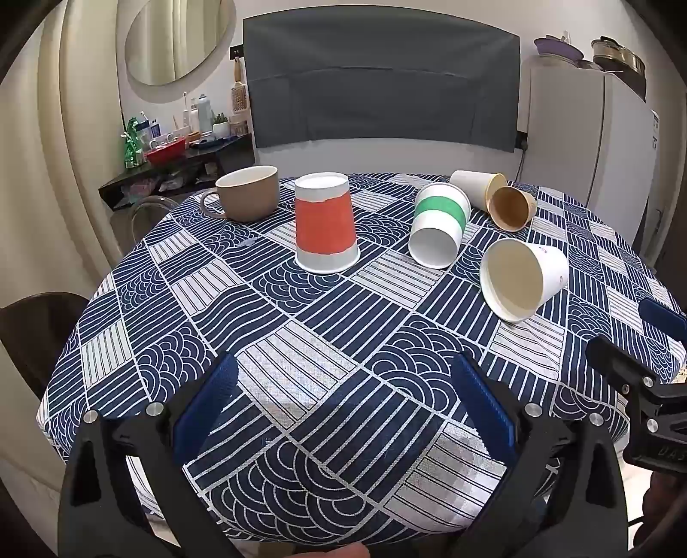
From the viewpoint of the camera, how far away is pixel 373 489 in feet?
0.380

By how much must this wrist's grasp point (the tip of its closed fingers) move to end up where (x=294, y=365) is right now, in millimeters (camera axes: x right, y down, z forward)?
(-36, 29, 59)

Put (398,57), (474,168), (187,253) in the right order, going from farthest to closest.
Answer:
(474,168) > (398,57) > (187,253)

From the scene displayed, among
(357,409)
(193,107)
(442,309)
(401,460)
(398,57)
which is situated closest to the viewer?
(401,460)

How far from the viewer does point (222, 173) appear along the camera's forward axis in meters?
0.758

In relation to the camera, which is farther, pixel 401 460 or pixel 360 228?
pixel 360 228

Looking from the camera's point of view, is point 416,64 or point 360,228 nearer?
point 360,228

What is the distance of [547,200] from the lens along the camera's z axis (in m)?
0.480

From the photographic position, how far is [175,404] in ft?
0.214

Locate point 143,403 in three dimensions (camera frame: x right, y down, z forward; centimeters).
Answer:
(-16.1, 9.9, 15.1)

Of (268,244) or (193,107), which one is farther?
(193,107)

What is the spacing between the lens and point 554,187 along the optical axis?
78.9cm

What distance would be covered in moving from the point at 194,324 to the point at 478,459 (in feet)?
0.839

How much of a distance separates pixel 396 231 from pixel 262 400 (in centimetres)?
26.6

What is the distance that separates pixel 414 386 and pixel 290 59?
1.108m

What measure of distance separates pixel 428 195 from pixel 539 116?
43.25 inches

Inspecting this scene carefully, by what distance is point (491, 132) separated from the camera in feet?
2.925

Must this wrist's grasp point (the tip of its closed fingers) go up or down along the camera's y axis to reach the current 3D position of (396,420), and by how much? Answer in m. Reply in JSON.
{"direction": "down", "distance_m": 0.056}

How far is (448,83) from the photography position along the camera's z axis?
2.551ft

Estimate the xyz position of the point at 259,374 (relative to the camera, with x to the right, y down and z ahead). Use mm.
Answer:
(-62, 70, 182)

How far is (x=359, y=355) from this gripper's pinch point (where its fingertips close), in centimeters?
7.0

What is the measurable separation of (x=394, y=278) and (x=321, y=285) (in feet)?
0.242

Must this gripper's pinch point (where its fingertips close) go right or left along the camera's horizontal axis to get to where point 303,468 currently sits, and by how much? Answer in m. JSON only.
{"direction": "left", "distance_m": 0.023}

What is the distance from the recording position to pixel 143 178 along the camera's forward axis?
0.742 metres

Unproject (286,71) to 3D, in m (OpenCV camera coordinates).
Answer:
(-0.216, -0.802, 0.769)

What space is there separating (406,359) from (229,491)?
15.6 centimetres

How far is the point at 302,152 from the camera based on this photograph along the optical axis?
990 millimetres
